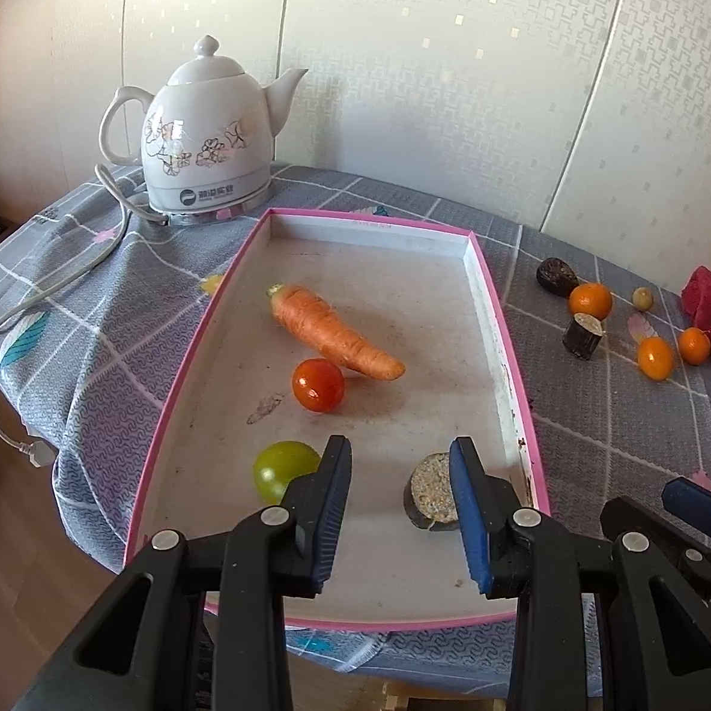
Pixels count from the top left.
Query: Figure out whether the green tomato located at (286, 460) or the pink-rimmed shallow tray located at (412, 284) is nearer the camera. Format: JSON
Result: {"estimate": "green tomato"}
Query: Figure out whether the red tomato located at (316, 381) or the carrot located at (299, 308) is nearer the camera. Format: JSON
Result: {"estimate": "red tomato"}
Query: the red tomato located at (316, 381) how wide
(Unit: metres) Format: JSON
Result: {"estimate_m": 0.028}
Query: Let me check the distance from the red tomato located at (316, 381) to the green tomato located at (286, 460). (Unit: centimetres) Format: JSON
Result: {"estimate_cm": 5.1}
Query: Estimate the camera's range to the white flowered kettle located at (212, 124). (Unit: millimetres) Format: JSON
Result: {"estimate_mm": 263}
